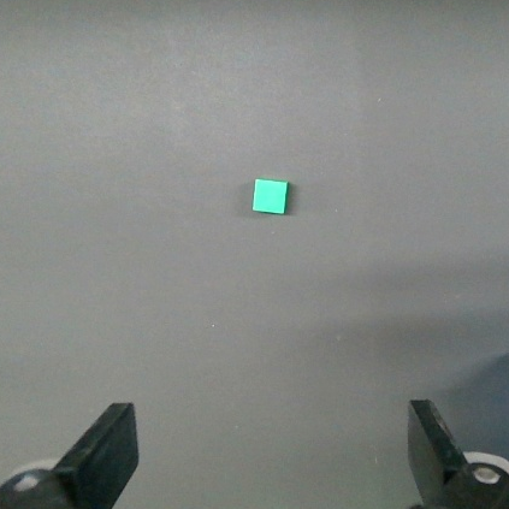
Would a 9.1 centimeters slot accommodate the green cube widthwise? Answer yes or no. Yes
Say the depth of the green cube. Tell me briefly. 52.4 centimeters or so.
